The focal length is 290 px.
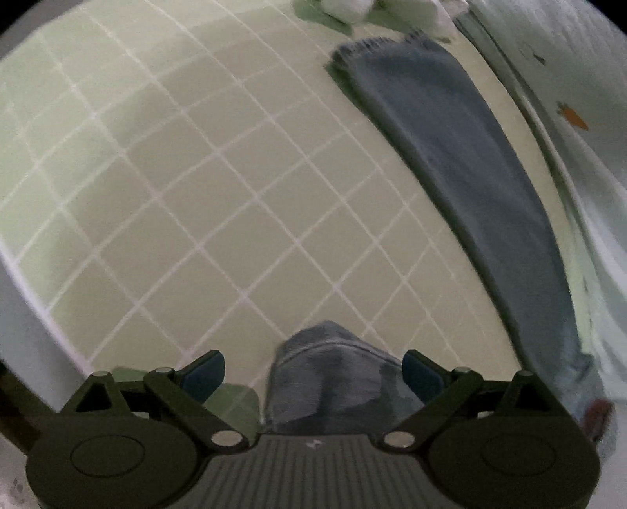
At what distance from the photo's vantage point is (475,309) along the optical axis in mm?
251

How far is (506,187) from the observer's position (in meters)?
0.292

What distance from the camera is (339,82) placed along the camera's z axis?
20.0cm

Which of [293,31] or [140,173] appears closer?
[140,173]

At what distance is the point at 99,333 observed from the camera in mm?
126

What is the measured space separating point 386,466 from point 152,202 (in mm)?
161

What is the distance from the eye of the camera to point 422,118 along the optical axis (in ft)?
0.757

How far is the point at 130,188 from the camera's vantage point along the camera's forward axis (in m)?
0.136

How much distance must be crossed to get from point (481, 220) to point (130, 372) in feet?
1.048

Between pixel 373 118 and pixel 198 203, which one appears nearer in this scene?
pixel 198 203

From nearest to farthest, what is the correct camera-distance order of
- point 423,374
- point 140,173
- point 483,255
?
point 423,374
point 140,173
point 483,255

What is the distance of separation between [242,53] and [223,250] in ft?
0.504

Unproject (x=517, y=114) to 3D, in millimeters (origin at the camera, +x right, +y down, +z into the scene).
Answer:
(373, -305, 367)

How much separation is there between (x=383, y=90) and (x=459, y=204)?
125mm

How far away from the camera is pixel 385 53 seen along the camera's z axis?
20.5 centimetres

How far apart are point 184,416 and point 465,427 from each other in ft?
0.239

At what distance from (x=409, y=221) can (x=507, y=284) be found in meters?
0.162

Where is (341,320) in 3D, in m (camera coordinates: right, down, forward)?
(0.019, 0.024, 0.187)

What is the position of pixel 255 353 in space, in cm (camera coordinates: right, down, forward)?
(-3.2, 4.1, 16.3)

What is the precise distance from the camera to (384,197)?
209 mm

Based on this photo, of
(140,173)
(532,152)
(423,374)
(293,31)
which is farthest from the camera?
(532,152)

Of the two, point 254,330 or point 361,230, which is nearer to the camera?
point 254,330

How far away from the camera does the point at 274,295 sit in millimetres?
170
